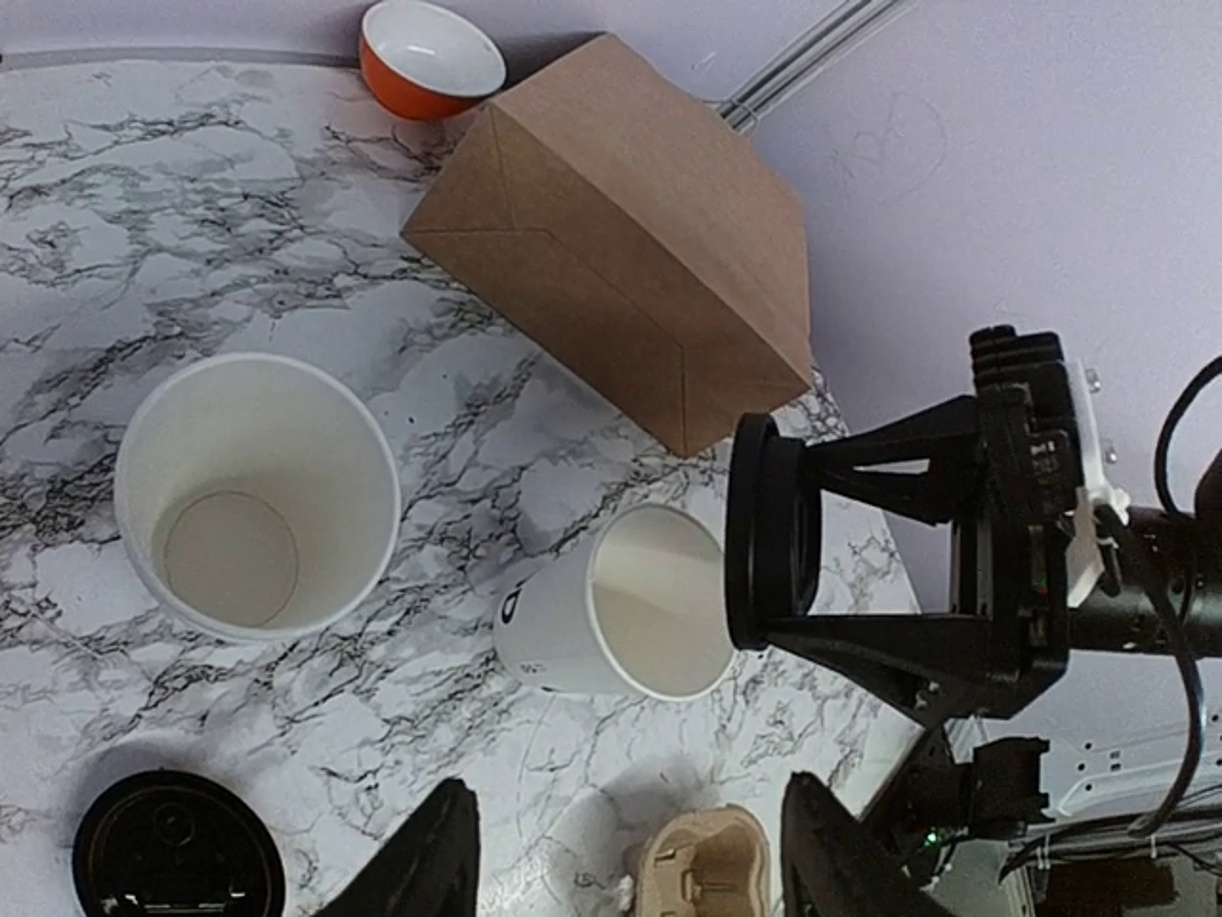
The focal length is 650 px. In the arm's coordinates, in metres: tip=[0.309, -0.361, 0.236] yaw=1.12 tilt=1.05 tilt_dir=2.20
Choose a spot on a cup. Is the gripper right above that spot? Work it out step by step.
Cup: pixel (256, 482)
Where the gripper would land: (317, 758)
Error right in the image ~ -0.050 m
Error up in the image ~ 0.112 m
Image right, in the arm's axes = (cos(yaw), sin(yaw)) = (cos(1.12), sin(1.12)) = (0.436, 0.900)
Image up, in the arm's axes = (-sin(yaw), cos(yaw)) = (-0.900, 0.436)
Move = error right * image right + error up * image up = -0.050 * (0.436, 0.900) + 0.112 * (-0.900, 0.436) = (-0.123, 0.004) m
Goal = tip + move = (0.309, -0.361) + (-0.123, 0.004) = (0.186, -0.357) m
Length of the move = sqrt((-0.123)**2 + 0.004**2) = 0.123 m
Lined up (within 0.02 m)? 0.123 >= 0.02, so no
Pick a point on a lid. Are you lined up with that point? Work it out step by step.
Lid: pixel (167, 841)
Where the gripper would land: (317, 758)
Error right in the image ~ -0.068 m
Error up in the image ~ -0.046 m
Image right, in the arm's axes = (cos(yaw), sin(yaw)) = (cos(1.12), sin(1.12)) = (0.436, 0.900)
Image up, in the arm's axes = (-sin(yaw), cos(yaw)) = (-0.900, 0.436)
Move = error right * image right + error up * image up = -0.068 * (0.436, 0.900) + (-0.046) * (-0.900, 0.436) = (0.012, -0.081) m
Goal = tip + move = (0.309, -0.361) + (0.012, -0.081) = (0.321, -0.442) m
Length of the move = sqrt(0.012**2 + (-0.081)**2) = 0.082 m
Lined up (within 0.02 m)? 0.082 >= 0.02, so no
